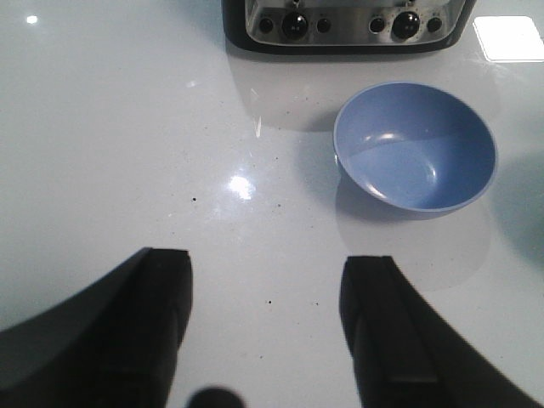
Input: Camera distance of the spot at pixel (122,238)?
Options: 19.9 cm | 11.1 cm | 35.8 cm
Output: 35.8 cm
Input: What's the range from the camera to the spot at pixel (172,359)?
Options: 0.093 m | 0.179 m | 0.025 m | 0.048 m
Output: 0.093 m
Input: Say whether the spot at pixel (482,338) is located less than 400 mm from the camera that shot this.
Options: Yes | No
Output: Yes
